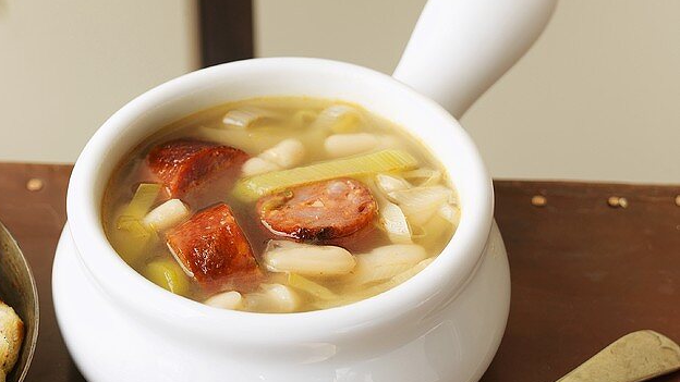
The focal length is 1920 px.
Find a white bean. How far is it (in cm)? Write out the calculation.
Location: (307, 259)
Endpoints: (263, 257), (354, 262)
Apparent size = sqrt((354 - 263)^2 + (262 - 257)^2) = 91 px
Actual size ≈ 2.4 cm
Distance from the camera = focal length * actual size / apparent size = 1920 * 2.4 / 91 = 50.6 cm
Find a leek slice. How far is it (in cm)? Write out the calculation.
Location: (322, 173)
Endpoints: (231, 192), (411, 156)
Apparent size = sqrt((411 - 231)^2 + (192 - 156)^2) = 184 px
Actual size ≈ 5.1 cm
Distance from the camera = focal length * actual size / apparent size = 1920 * 5.1 / 184 = 53.2 cm
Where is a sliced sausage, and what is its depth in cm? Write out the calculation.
Location: (319, 211)
Endpoints: (258, 217), (376, 205)
Apparent size = sqrt((376 - 258)^2 + (217 - 205)^2) = 119 px
Actual size ≈ 3.2 cm
Distance from the camera = focal length * actual size / apparent size = 1920 * 3.2 / 119 = 51.6 cm
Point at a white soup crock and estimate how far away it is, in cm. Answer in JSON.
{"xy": [337, 345], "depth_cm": 47.7}
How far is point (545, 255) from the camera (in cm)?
58.9
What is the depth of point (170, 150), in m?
0.547
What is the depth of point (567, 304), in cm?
56.8
